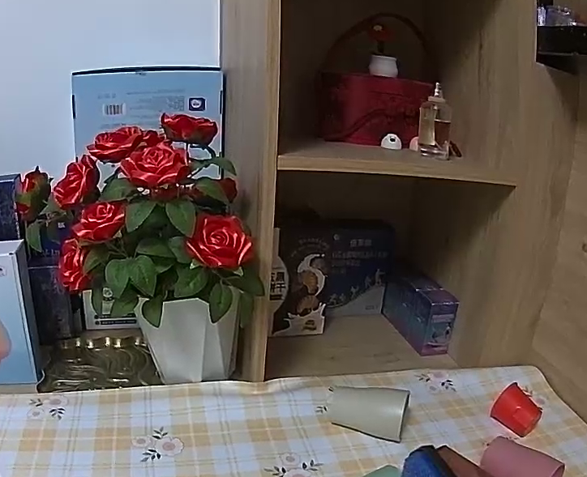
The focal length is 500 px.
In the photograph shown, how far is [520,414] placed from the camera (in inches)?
26.13

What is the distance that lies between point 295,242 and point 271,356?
0.692ft

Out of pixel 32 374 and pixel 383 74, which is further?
pixel 383 74

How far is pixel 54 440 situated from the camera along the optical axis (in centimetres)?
56.2

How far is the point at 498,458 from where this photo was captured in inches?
22.03

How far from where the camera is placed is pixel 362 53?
0.92 m

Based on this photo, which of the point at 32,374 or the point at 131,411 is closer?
the point at 131,411

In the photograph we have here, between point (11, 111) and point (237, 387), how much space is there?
2.218ft

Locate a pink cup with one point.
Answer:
[522,471]

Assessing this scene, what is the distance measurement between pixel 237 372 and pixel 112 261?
0.994 feet

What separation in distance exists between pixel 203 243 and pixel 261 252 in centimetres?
10.6

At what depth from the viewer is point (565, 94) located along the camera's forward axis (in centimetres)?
73.3

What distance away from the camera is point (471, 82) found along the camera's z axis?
0.85 metres

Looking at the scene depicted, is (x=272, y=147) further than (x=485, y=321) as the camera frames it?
No

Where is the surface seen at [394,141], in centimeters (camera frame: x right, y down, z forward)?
(17.9, -17.1, 85.3)

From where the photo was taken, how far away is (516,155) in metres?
0.76

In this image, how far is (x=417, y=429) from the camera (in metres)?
0.68

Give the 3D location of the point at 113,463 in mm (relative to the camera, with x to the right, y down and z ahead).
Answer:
(-217, 276, 540)
